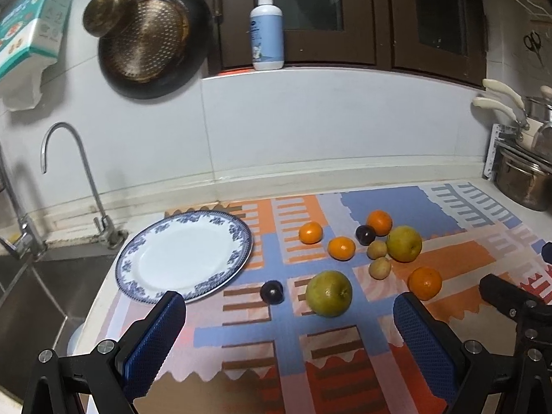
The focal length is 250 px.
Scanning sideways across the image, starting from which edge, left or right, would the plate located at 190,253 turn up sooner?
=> left
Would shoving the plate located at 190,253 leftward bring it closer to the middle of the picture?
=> no
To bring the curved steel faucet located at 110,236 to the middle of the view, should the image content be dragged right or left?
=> right
